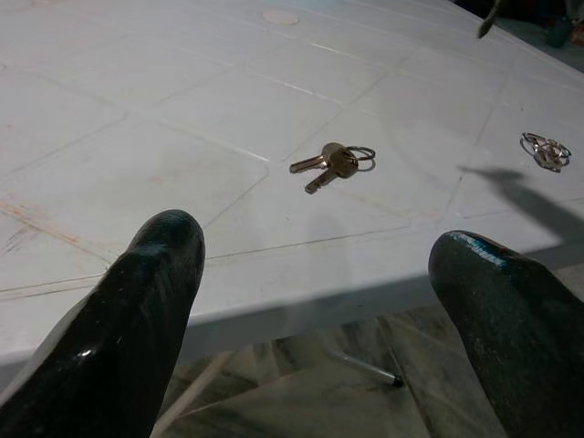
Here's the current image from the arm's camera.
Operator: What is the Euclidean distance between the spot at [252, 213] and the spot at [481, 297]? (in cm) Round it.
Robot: 16 centimetres
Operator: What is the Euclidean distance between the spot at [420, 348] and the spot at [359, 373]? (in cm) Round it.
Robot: 19 centimetres
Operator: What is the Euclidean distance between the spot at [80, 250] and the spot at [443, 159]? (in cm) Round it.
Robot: 26 centimetres
